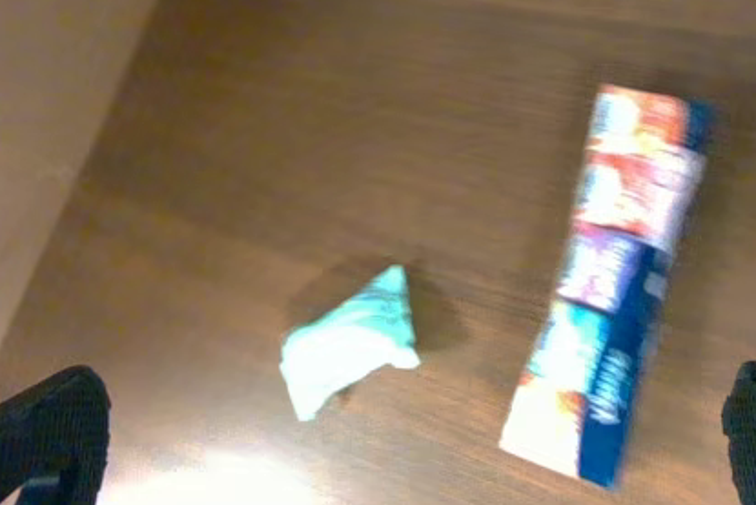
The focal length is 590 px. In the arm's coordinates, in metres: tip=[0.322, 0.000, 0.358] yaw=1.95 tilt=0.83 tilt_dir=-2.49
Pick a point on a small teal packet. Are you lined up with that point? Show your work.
Small teal packet: at (359, 340)
Where the gripper would land if it went straight down: (574, 395)
Gap right in the picture ≈ -0.160 m
Gap up in the picture ≈ 0.040 m
Picture right, in the arm's axes = (cos(yaw), sin(yaw)) = (cos(1.95), sin(1.95)) = (-0.370, 0.929)
Picture up, in the arm's axes = (-sin(yaw), cos(yaw)) = (-0.929, -0.370)
Move = gap right * picture right + gap up * picture up = -0.160 * (-0.370, 0.929) + 0.040 * (-0.929, -0.370) = (0.022, -0.163) m
Goal = tip + move = (0.322, 0.000) + (0.022, -0.163) = (0.344, -0.163) m
Distance to move = sqrt(0.022^2 + (-0.163)^2) = 0.164 m
Lined up (within 0.02 m)? 0.164 >= 0.02, so no
